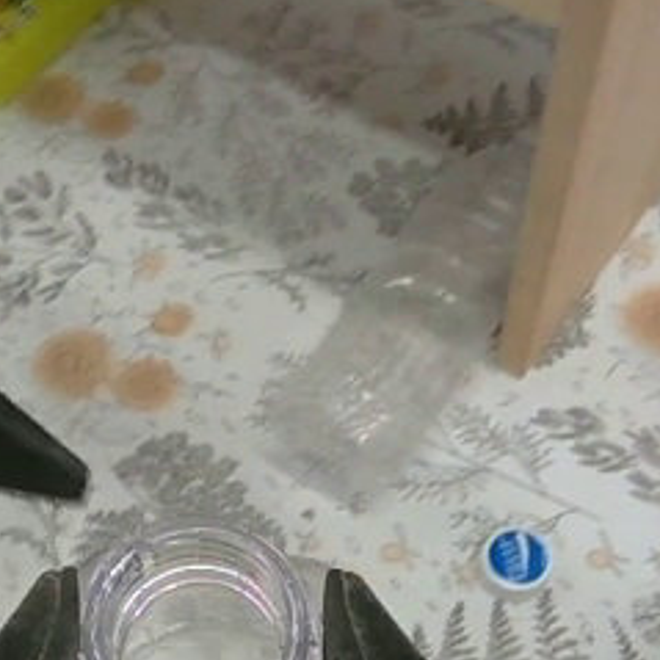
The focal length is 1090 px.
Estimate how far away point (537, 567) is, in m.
0.453
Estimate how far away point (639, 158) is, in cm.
46.2
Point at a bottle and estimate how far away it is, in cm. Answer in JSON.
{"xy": [360, 404], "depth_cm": 51.3}
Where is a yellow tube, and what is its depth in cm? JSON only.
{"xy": [15, 45], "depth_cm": 61.2}
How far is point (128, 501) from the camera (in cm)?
50.7
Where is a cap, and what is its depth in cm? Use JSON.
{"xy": [517, 556], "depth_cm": 45.6}
